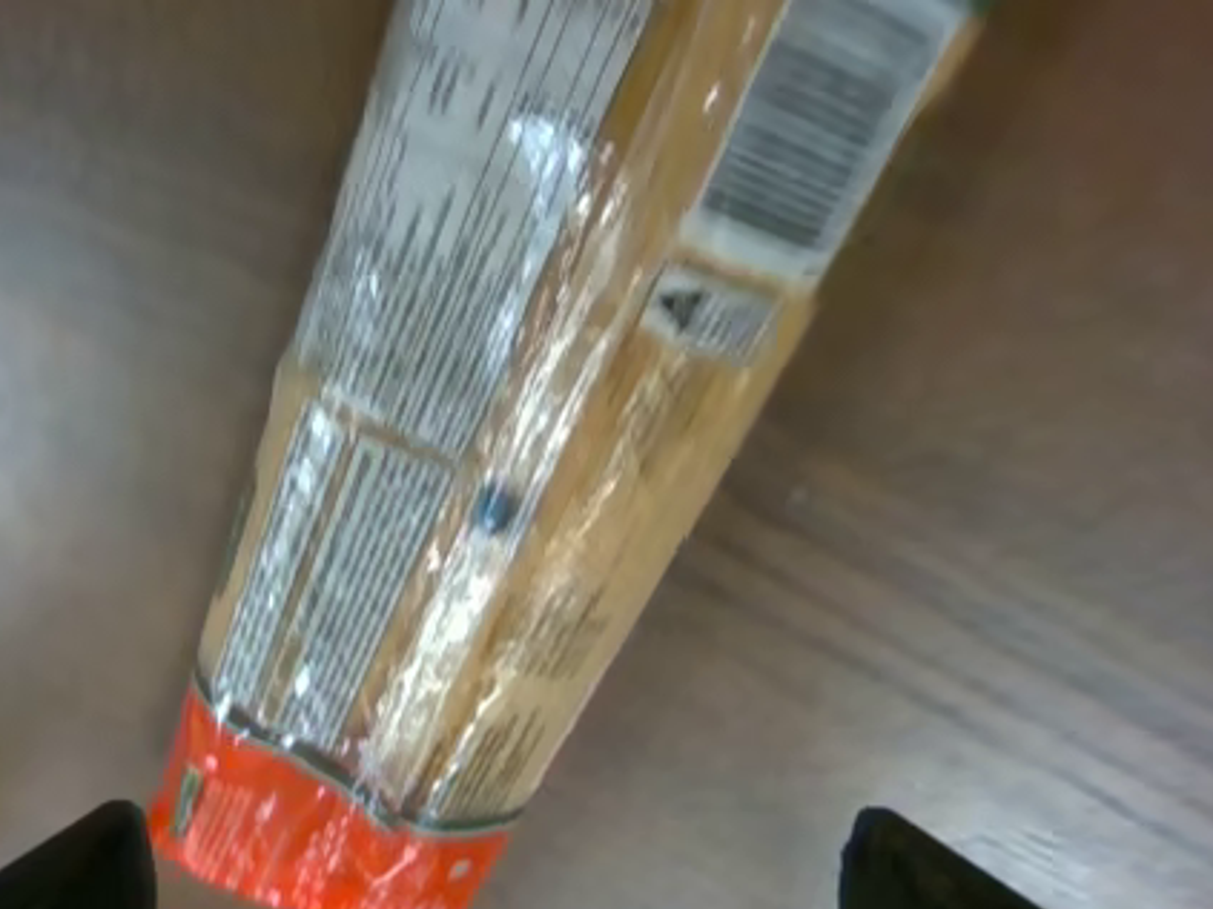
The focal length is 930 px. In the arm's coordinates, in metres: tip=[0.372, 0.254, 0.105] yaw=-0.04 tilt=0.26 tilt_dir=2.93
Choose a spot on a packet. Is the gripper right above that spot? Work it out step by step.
Packet: pixel (503, 488)
Going straight down, the gripper lands at: (618, 529)
Gap right in the image: about -0.021 m
Gap up in the image: about 0.007 m
Image right, in the arm's axes = (cos(yaw), sin(yaw)) = (cos(-0.04), sin(-0.04)) = (0.999, -0.040)
Image up, in the arm's axes = (-sin(yaw), cos(yaw)) = (0.040, 0.999)
Move = gap right * image right + gap up * image up = -0.021 * (0.999, -0.040) + 0.007 * (0.040, 0.999) = (-0.021, 0.008) m
Goal = tip + move = (0.372, 0.254) + (-0.021, 0.008) = (0.351, 0.262) m
Length of the move = sqrt((-0.021)^2 + 0.008^2) = 0.022 m
Lined up (within 0.02 m)? 0.022 >= 0.02, so no
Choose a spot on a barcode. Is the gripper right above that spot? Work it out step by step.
Barcode: pixel (824, 119)
Going straight down, the gripper lands at: (618, 529)
Gap right in the image: about 0.028 m
Gap up in the image: about 0.070 m
Image right, in the arm's axes = (cos(yaw), sin(yaw)) = (cos(-0.04), sin(-0.04)) = (0.999, -0.040)
Image up, in the arm's axes = (-sin(yaw), cos(yaw)) = (0.040, 0.999)
Move = gap right * image right + gap up * image up = 0.028 * (0.999, -0.040) + 0.070 * (0.040, 0.999) = (0.031, 0.069) m
Goal = tip + move = (0.372, 0.254) + (0.031, 0.069) = (0.403, 0.323) m
Length of the move = sqrt(0.031^2 + 0.069^2) = 0.076 m
Lined up (within 0.02 m)? 0.076 >= 0.02, so no
